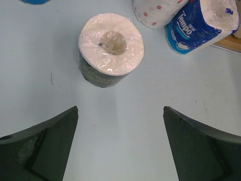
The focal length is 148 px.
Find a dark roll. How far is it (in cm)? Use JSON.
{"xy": [111, 49], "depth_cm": 21.6}
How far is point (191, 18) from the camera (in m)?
0.290
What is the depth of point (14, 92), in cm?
25.9
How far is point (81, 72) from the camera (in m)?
0.292
